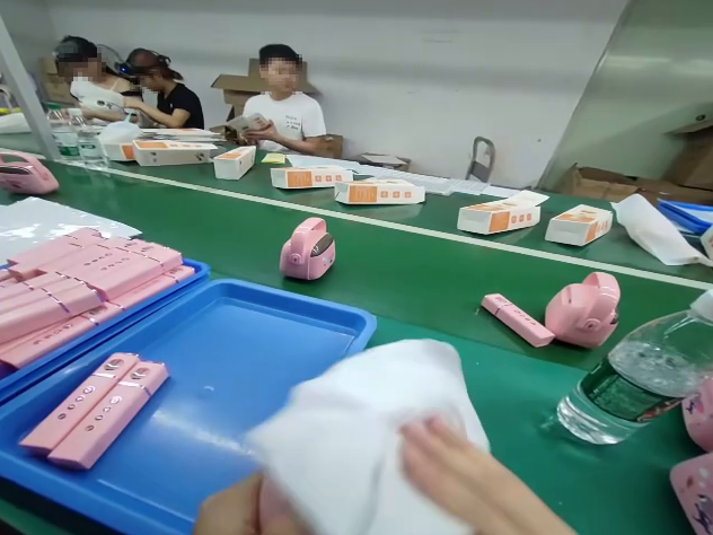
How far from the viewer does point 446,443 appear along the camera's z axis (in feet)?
0.579

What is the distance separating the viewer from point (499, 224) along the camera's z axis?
86.1 centimetres

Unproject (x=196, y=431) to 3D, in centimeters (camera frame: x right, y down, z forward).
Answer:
(-15.0, 20.5, 32.9)

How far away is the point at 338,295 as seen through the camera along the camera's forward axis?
1.886 ft

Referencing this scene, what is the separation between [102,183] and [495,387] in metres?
1.346

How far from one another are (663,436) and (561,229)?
2.021 ft

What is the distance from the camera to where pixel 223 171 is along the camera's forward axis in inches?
43.67

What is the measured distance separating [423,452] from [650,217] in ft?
3.482

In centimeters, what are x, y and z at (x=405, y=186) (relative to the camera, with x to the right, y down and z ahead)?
(14.4, -31.7, 105.0)

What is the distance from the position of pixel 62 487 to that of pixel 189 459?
0.086 meters

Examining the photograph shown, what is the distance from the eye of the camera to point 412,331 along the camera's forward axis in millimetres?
491

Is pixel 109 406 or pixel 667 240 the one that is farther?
pixel 667 240

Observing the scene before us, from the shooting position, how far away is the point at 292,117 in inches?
71.07

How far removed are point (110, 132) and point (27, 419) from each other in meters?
1.550

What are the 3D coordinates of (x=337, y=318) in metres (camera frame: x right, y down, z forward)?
(-0.024, 0.089, 0.462)

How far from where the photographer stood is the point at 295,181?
3.506 ft

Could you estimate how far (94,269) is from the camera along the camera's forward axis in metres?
0.456

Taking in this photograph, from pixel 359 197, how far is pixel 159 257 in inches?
23.84

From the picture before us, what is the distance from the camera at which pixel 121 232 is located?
653 millimetres
